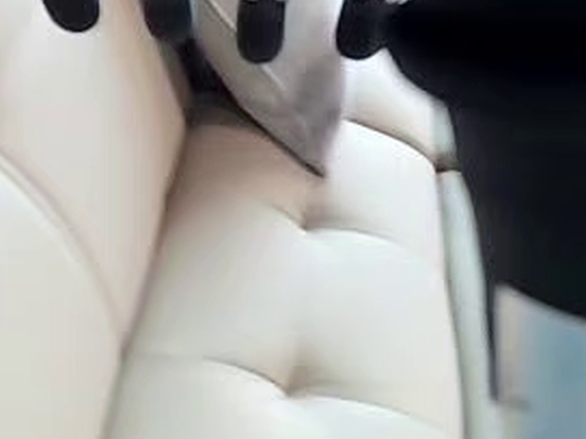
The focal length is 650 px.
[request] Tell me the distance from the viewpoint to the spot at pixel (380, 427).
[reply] I'd estimate 661 millimetres.
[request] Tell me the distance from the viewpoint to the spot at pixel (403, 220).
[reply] I'd estimate 862 millimetres.
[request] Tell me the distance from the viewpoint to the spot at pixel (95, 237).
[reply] I'd estimate 557 millimetres.
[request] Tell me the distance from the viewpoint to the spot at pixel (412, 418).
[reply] I'd estimate 690 millimetres.
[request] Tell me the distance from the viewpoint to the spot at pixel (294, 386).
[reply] I'd estimate 652 millimetres.
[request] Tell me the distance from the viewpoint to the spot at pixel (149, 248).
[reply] I'd estimate 672 millimetres.
